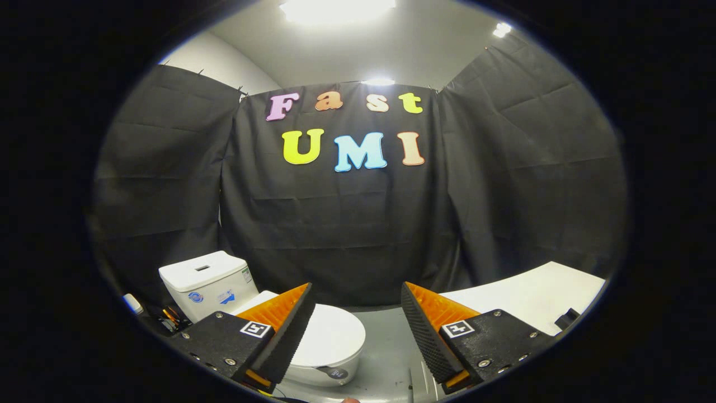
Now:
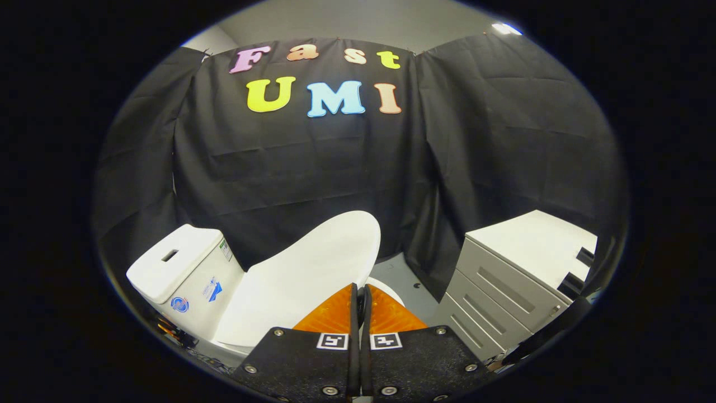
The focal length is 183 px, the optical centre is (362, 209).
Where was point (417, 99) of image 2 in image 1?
[441, 145]
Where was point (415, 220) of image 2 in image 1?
[436, 272]
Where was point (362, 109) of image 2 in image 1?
[384, 164]
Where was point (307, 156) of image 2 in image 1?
[334, 208]
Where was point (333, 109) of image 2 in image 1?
[357, 164]
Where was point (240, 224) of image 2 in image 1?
[272, 260]
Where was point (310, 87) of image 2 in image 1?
[336, 140]
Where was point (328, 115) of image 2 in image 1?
[352, 170]
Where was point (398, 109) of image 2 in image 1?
[421, 160]
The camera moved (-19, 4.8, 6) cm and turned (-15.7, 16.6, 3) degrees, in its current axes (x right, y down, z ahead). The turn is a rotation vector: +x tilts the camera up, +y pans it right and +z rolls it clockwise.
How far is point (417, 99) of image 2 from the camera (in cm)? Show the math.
In image 1: (441, 145)
Lens distortion: too large to triangulate
Depth ≈ 100.9 cm
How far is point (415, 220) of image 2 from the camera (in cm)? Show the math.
In image 1: (436, 272)
Lens distortion: too large to triangulate
Depth ≈ 116.9 cm
